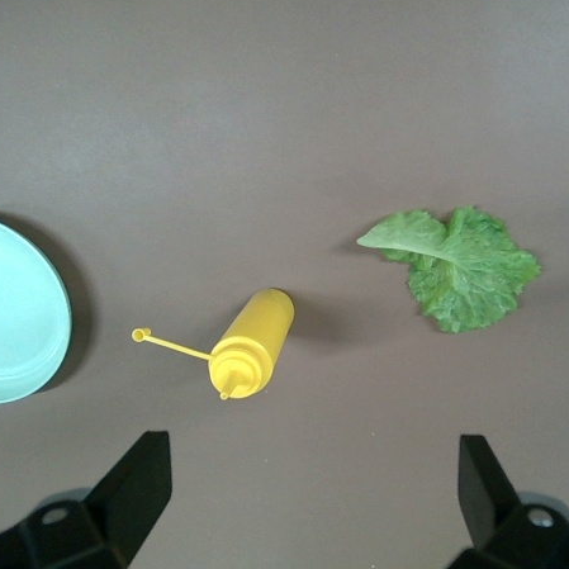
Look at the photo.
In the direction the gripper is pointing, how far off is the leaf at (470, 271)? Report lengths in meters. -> About 0.302 meters, forward only.
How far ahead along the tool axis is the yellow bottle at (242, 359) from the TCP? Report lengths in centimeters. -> About 18.8 centimeters, forward only.
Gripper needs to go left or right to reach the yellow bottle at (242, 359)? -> I'm going with left.
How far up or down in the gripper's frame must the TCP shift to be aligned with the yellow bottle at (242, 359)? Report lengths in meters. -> The gripper should go 0.029 meters down.
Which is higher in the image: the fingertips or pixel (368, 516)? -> The fingertips are higher in the image.
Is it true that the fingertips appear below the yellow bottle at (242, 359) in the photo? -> Yes.
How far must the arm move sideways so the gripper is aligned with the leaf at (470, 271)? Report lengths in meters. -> I'd say 0.126 meters right.
